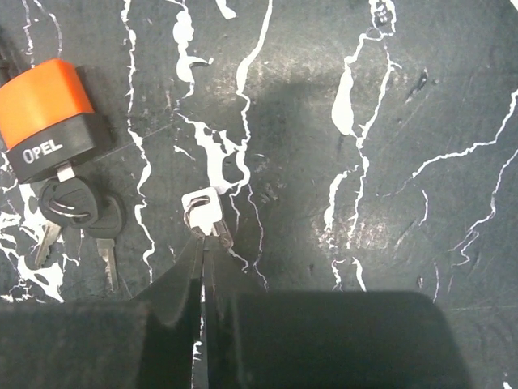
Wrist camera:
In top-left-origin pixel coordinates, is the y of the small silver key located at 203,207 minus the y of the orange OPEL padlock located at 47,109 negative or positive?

Positive

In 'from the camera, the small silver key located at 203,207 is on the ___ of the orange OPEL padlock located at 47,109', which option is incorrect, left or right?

Left

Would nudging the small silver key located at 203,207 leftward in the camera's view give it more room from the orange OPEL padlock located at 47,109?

No

